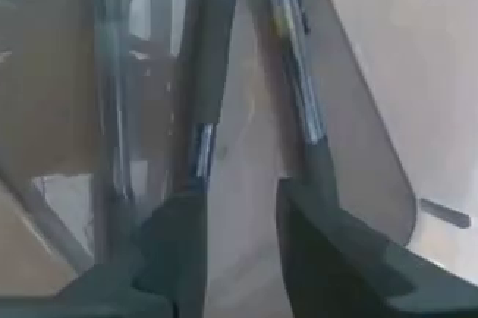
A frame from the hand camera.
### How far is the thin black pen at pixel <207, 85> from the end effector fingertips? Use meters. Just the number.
0.058

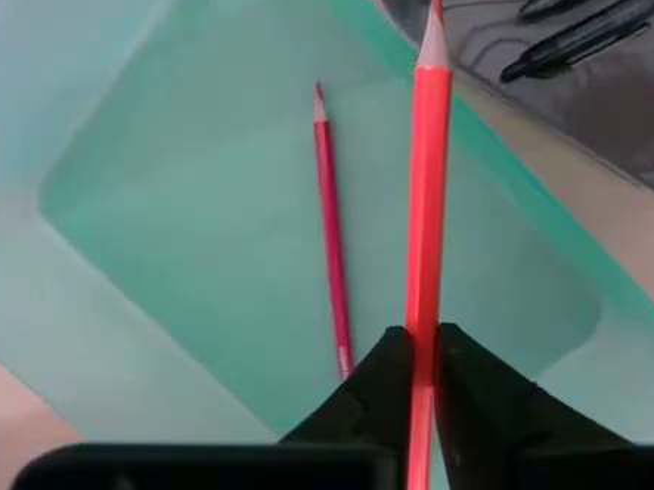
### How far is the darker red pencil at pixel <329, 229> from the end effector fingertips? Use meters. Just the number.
0.120

